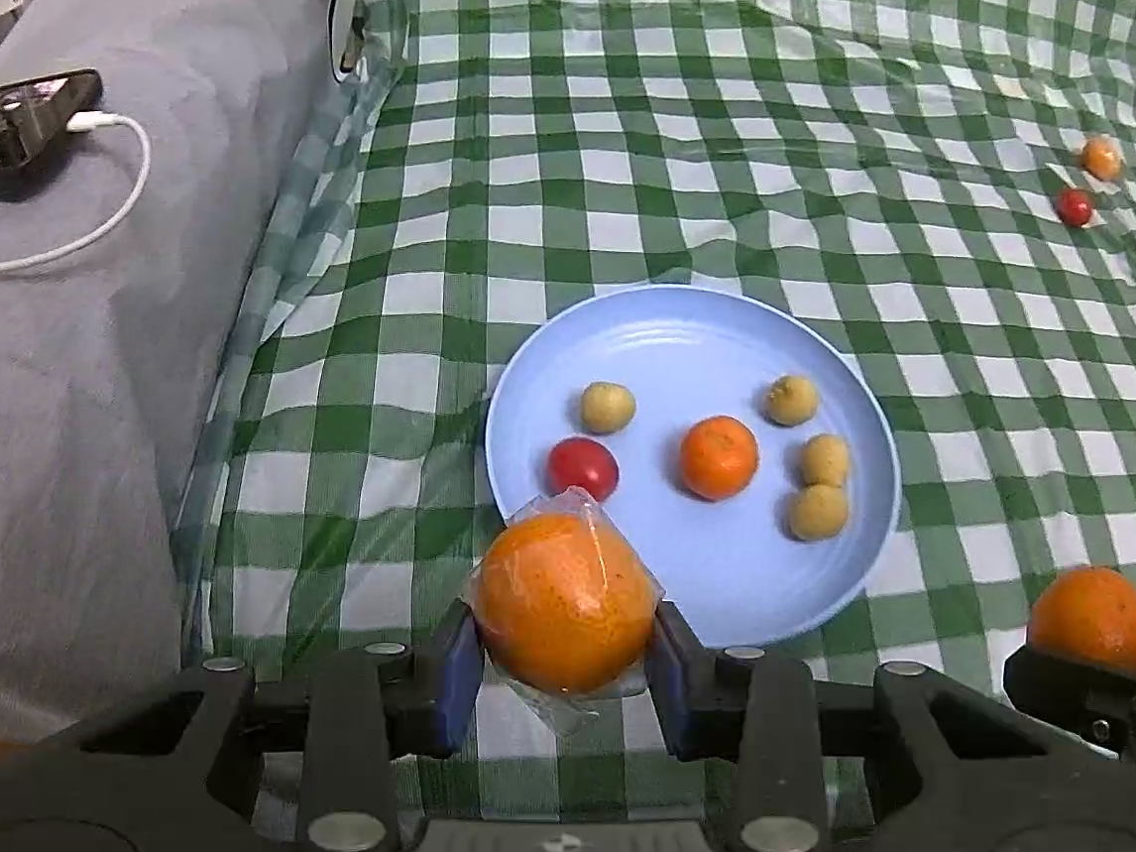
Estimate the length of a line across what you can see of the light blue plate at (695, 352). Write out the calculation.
Real size ≈ 19.3 cm
Opposite edges: (526, 340), (875, 561)
Apparent size = √((875 − 526)² + (561 − 340)²) = 413 px
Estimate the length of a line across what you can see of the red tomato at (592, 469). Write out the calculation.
Real size ≈ 3.2 cm
Opposite edges: (547, 461), (619, 474)
Apparent size = √((619 − 547)² + (474 − 461)²) = 73 px
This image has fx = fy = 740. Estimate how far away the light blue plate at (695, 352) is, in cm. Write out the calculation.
Depth = focal length × real size / apparent size = 740 × 19.3 / 413 = 34.6 cm
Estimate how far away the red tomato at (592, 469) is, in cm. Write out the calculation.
Depth = focal length × real size / apparent size = 740 × 3.2 / 73 = 32.4 cm
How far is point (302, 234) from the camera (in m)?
0.399
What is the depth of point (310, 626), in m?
0.295
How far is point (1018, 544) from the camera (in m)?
0.327
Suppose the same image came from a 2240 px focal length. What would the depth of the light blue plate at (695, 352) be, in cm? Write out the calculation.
Depth = focal length × real size / apparent size = 2240 × 19.3 / 413 = 104.7 cm
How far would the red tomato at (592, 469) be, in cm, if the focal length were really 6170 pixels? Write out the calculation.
Depth = focal length × real size / apparent size = 6170 × 3.2 / 73 = 270.5 cm
